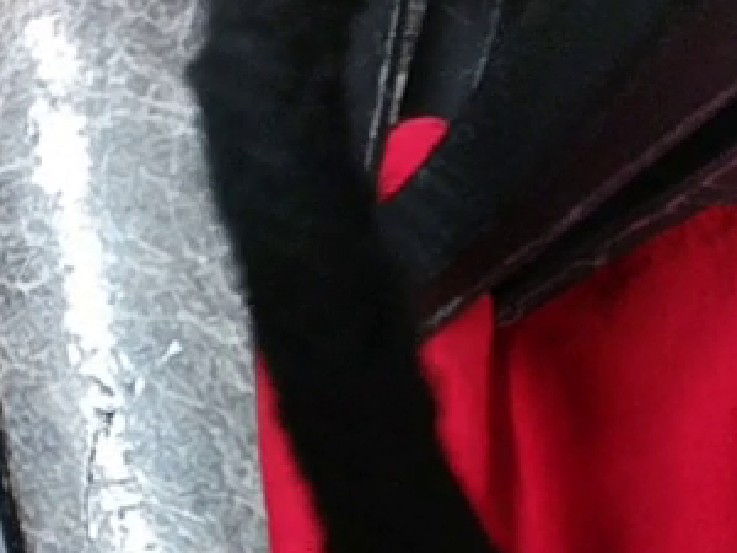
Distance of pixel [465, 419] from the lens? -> Maybe 9.6 cm.
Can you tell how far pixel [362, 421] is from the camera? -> Approximately 9.3 cm.
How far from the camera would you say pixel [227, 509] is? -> The depth is 10.9 cm.
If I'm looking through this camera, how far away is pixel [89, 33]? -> Looks like 12.1 cm.
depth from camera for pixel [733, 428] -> Looks like 10.4 cm.
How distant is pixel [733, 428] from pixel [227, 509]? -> It's about 6.9 cm.
